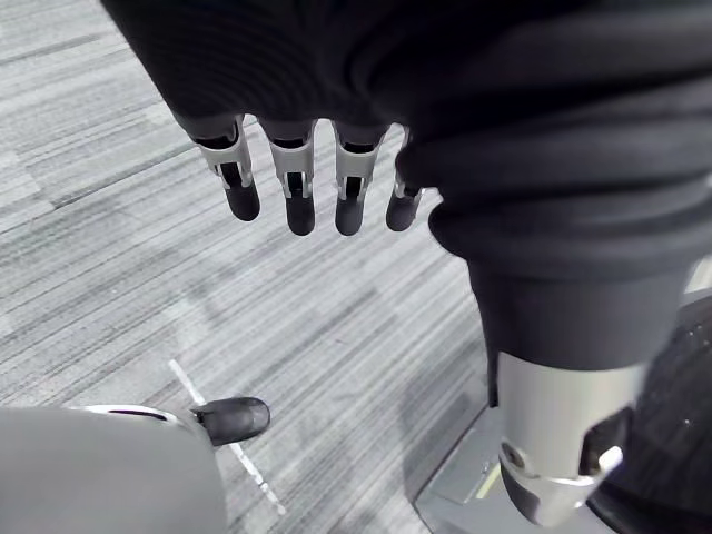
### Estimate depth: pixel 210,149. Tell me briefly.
Roughly 12.0 cm.

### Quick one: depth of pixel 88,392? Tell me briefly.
It's 47.8 cm away.

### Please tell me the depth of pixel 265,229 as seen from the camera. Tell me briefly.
About 63.5 cm from the camera.

